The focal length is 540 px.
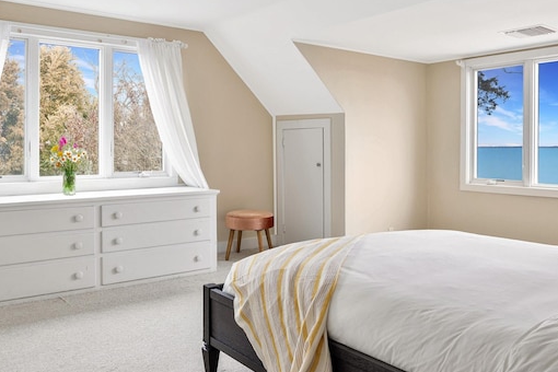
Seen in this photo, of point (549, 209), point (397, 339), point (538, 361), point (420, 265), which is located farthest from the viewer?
point (549, 209)

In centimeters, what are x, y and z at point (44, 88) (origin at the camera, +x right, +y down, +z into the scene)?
(-195, -81, 447)

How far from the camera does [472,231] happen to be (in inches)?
220

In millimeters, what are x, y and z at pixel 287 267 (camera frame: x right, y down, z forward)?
(35, 349, 2336)

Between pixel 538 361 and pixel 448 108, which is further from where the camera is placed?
pixel 448 108

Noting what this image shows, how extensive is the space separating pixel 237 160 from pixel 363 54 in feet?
5.39

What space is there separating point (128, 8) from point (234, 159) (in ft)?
5.94

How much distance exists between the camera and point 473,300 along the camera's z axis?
1.85 m

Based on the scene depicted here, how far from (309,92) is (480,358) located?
3.79 metres

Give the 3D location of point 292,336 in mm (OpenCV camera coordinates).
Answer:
(53, 585, 2134)

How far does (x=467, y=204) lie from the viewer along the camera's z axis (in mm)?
5635

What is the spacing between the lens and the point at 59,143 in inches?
170

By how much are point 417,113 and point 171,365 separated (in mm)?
4065

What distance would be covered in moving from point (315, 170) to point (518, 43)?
2.19m

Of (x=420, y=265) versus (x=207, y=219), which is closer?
(x=420, y=265)

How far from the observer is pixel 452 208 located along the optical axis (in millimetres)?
5797

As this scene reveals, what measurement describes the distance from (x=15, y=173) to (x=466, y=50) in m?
4.22

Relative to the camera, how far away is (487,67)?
213 inches

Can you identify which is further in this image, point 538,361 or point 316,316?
point 316,316

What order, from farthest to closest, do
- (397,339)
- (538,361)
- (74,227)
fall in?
(74,227), (397,339), (538,361)

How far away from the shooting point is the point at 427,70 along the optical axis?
5.93 m

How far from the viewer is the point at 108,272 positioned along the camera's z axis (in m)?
4.22

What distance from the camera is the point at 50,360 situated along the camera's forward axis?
289cm
